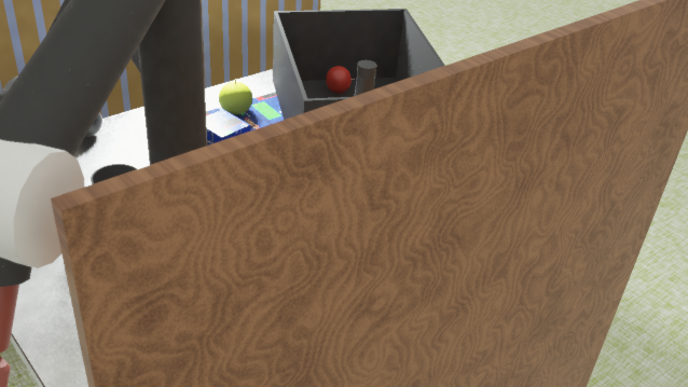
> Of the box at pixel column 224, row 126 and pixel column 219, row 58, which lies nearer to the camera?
box at pixel column 224, row 126
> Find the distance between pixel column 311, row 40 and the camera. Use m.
1.72
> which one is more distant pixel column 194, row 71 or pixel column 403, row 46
pixel column 403, row 46
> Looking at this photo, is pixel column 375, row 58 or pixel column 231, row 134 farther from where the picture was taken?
pixel column 375, row 58
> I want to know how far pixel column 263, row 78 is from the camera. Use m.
1.78
